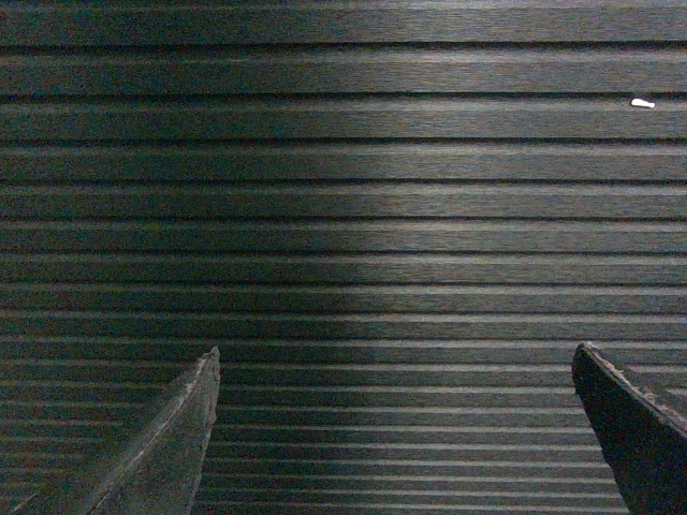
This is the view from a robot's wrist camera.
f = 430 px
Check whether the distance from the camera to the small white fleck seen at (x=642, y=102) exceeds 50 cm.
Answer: No.
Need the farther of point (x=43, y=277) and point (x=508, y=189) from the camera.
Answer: point (x=43, y=277)
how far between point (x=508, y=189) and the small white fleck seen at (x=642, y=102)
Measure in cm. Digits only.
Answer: 7.8
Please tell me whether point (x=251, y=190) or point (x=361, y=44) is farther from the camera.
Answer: point (x=251, y=190)
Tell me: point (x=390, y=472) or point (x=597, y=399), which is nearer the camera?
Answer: point (x=597, y=399)
